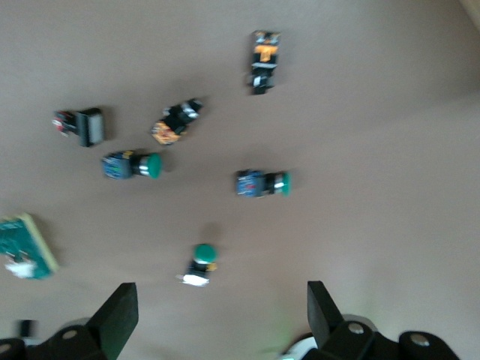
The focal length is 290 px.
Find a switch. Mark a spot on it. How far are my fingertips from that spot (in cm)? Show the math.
Where the fingertips would meet: at (222, 286), depth ≈ 16.4 cm
Switch: at (26, 256), depth ≈ 48.8 cm
Ahead = object depth − fingertip depth = 48.8 − 16.4 = 32.4 cm
Right of the fingertips ≈ -35.5 cm
Down from the fingertips ≈ 6.8 cm
Distance = √(ahead² + right² + down²) = √(32.4² + (-35.5)² + 6.8²) = 48.5 cm
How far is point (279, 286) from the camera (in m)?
0.56
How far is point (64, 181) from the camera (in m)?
0.47
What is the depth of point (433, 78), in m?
0.39
